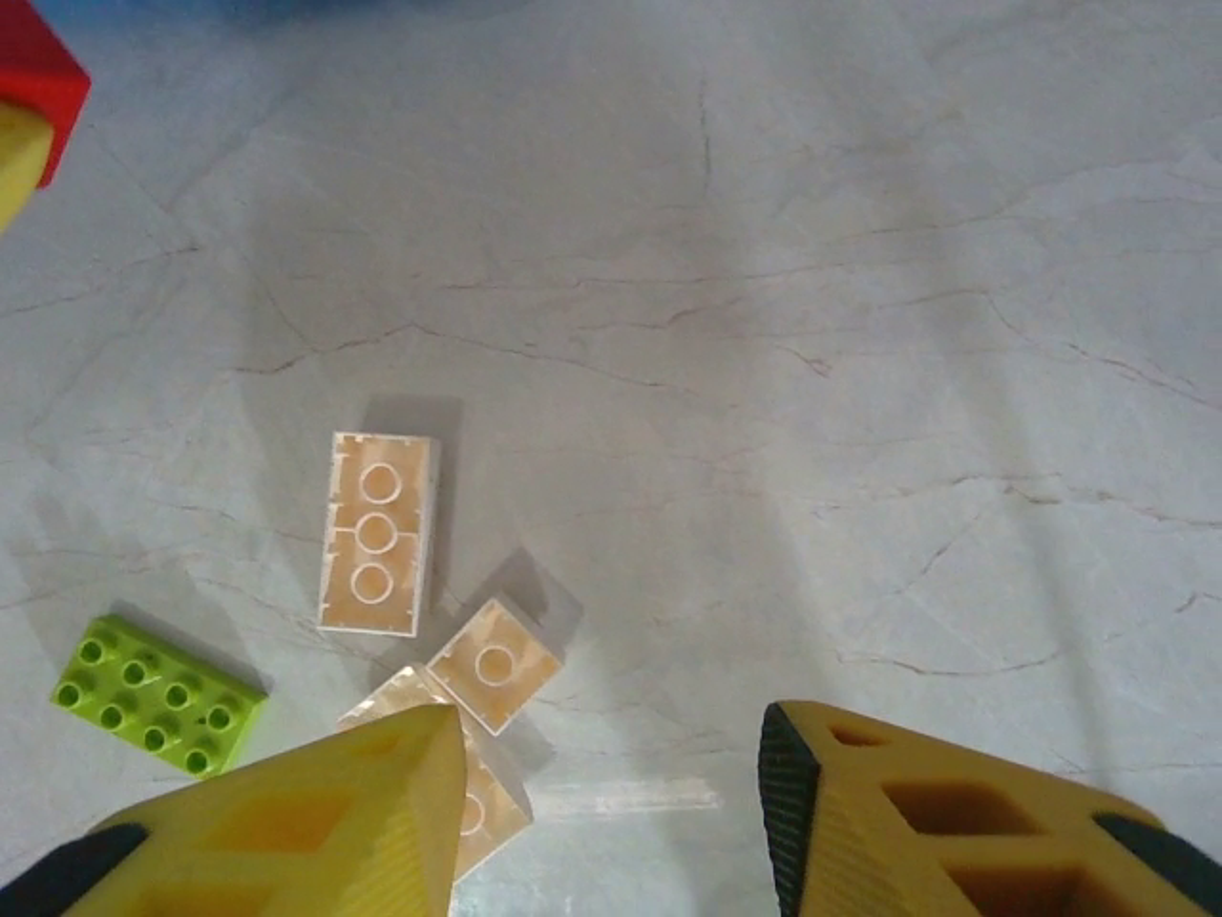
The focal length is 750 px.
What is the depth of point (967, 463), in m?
0.26
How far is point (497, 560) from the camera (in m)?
0.26
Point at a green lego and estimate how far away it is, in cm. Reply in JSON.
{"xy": [157, 694], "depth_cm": 24.9}
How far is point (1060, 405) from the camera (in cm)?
26.3
